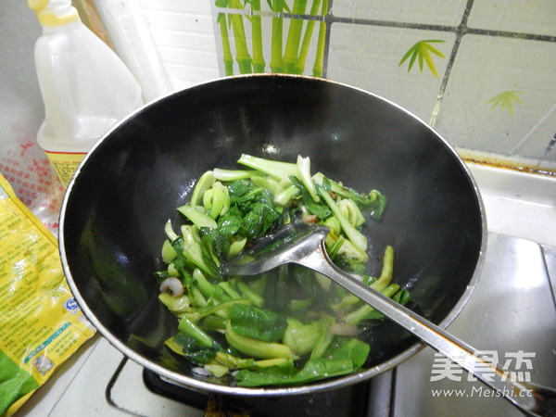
Going straight from the spot at pixel (524, 323) to the wok rim at (296, 388) covers 0.303m.
From the viewpoint of this photo, the wok rim is 0.329m away.
The spot at pixel (18, 352) lies at a distance from the spot at pixel (56, 353) of about 0.036m.
The spot at pixel (279, 290) is at a depth of 0.466m.
By my estimate, the spot at pixel (18, 352) is 0.467m from the camera.
The camera is separated from the spot at pixel (524, 323) by 0.488m.
